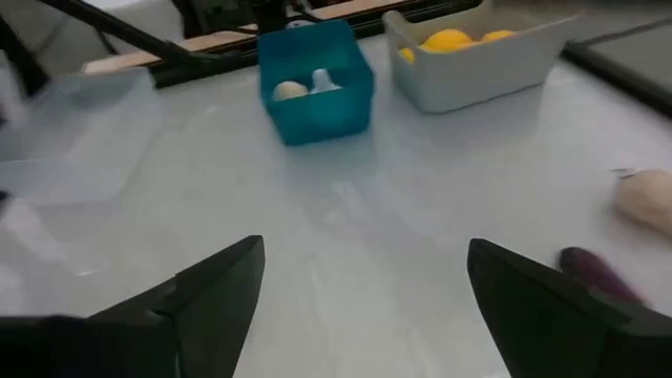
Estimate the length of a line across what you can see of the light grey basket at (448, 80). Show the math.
Physical span ≈ 19.6 cm
Opposite edges: (392, 64), (563, 46)
Span in the image = √((563 - 392)² + (64 - 46)²) = 172 px
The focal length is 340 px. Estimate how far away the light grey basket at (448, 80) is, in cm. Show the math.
Depth = focal length × physical span / span in the image = 340 × 19.6 / 172 = 38.7 cm
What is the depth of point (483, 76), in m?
0.38
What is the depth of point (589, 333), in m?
0.06
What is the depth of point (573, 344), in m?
0.07
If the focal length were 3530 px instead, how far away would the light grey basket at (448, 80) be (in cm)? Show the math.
Depth = focal length × physical span / span in the image = 3530 × 19.6 / 172 = 402.3 cm
